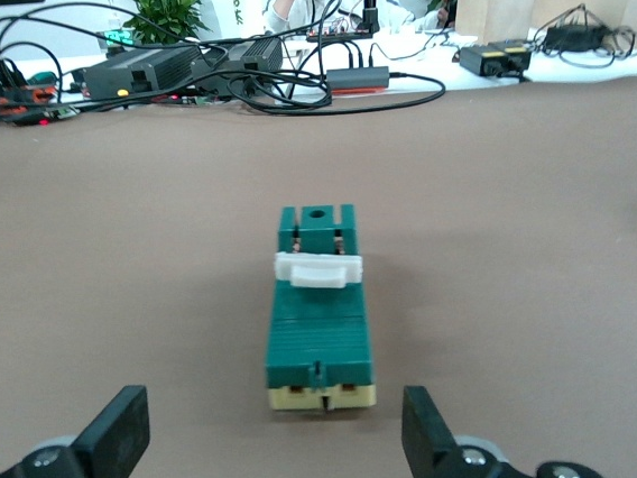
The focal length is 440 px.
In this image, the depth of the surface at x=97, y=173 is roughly 44 centimeters.
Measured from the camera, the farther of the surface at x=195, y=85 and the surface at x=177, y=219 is the surface at x=195, y=85.
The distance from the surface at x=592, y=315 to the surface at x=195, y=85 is 59 centimeters.
